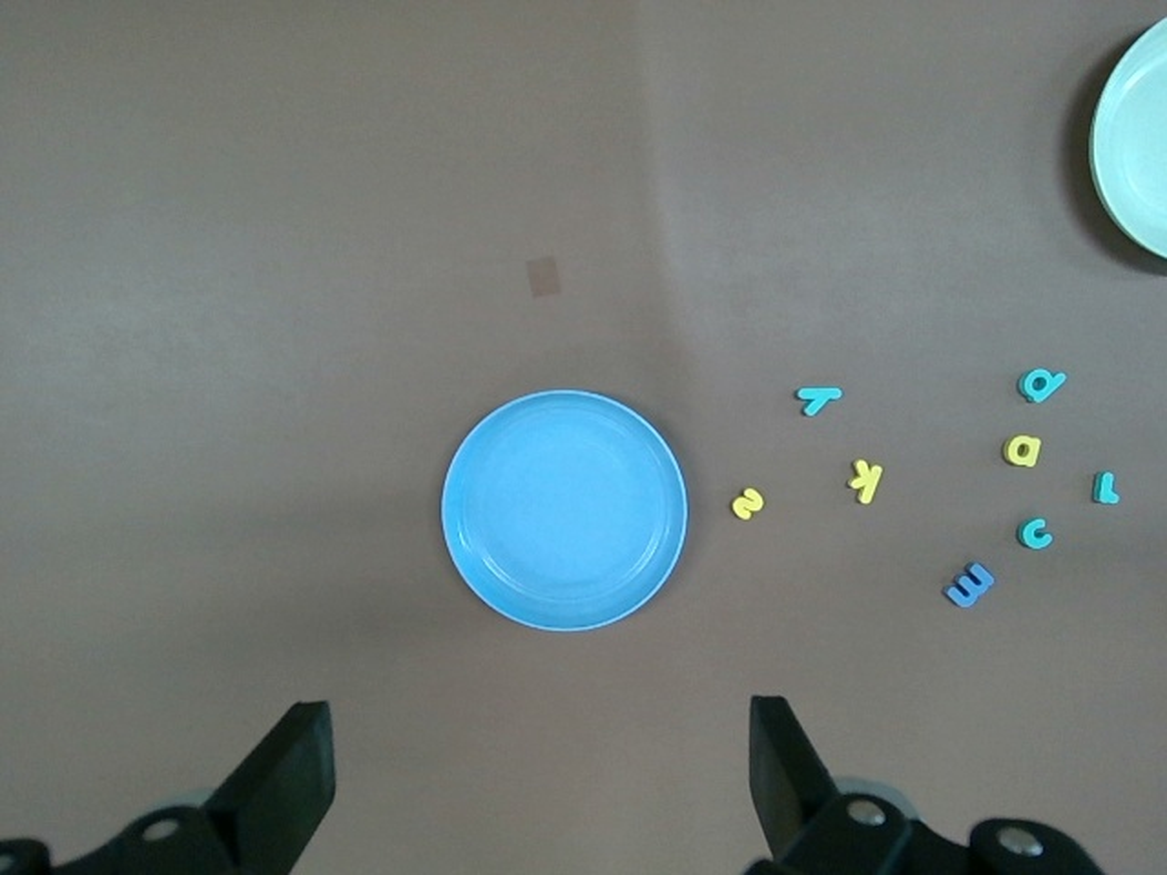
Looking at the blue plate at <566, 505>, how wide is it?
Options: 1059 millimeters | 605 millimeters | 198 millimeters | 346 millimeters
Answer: 198 millimeters
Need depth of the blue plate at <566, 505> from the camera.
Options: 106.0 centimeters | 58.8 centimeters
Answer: 58.8 centimeters
